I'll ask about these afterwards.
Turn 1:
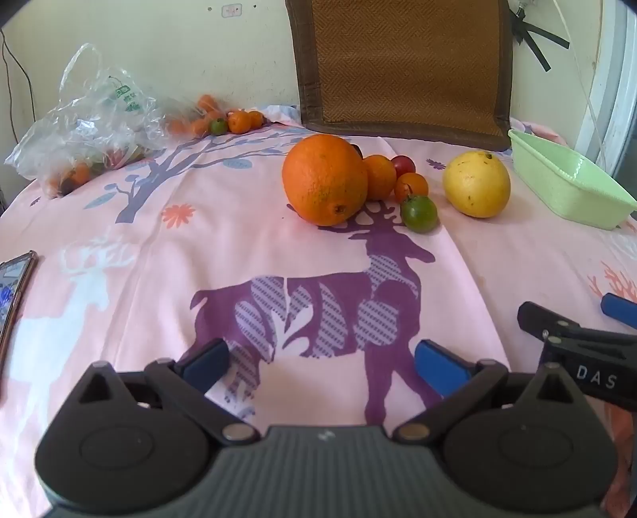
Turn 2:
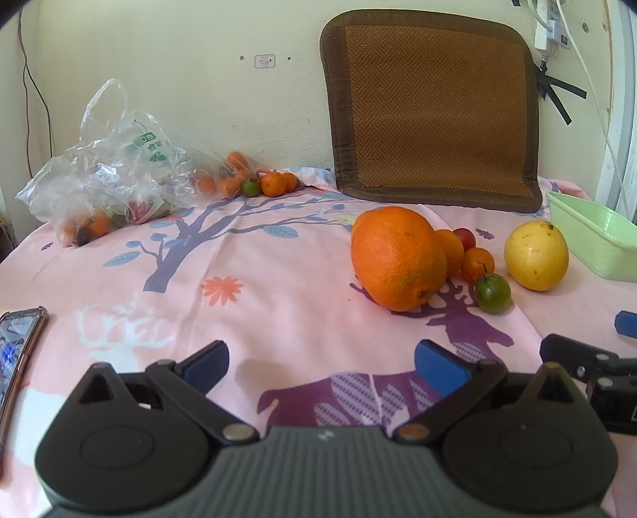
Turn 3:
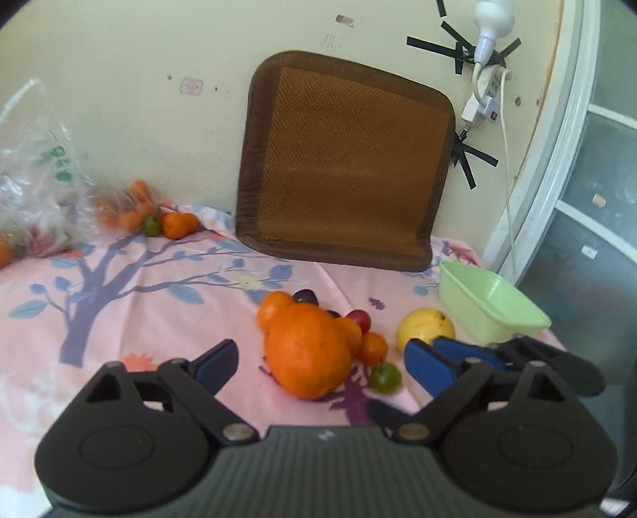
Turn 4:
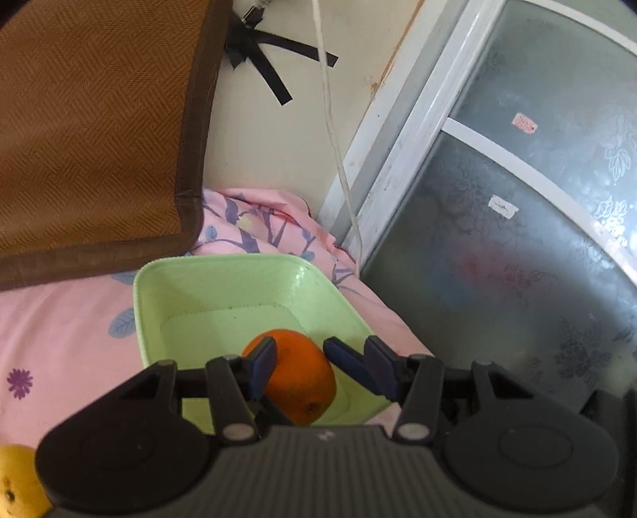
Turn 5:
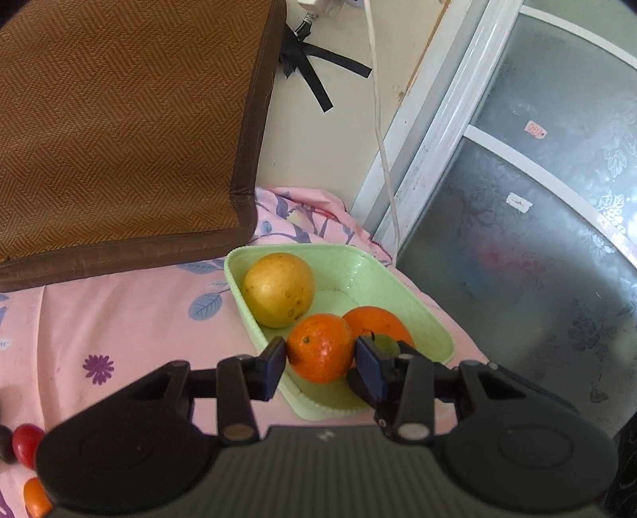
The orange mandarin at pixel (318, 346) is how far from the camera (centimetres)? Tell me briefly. Estimated at 13.7 centimeters.
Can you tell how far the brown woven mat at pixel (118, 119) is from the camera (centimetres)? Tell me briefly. Estimated at 21.8 centimeters.
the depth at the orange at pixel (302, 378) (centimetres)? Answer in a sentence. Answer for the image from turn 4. That's 16.2 centimeters.
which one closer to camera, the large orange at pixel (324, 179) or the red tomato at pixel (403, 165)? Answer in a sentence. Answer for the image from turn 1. The large orange is in front.
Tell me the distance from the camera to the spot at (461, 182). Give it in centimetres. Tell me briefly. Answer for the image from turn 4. 37.0 centimeters or so.
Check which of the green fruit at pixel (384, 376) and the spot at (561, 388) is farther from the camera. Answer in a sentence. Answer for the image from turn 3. The green fruit at pixel (384, 376) is the farther one.
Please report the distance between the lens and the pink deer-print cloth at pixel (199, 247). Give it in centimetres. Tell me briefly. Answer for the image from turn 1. 20.7 centimeters, roughly.
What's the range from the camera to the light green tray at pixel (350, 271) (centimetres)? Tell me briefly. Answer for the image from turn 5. Estimated at 33.7 centimeters.
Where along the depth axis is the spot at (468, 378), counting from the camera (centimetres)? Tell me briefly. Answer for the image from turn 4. Somewhere near 9.0 centimeters.
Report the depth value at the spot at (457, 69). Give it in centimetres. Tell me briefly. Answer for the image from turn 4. Looks like 32.4 centimeters.
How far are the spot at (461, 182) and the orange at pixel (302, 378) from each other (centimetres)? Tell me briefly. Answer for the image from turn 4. Just about 34.5 centimeters.
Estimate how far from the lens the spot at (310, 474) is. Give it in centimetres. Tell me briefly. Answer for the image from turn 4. 4.7 centimeters or so.
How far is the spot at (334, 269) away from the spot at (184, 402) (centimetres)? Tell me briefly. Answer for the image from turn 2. About 18.5 centimeters.
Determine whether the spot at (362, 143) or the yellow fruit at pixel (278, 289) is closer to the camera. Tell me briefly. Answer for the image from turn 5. Should be the yellow fruit at pixel (278, 289).
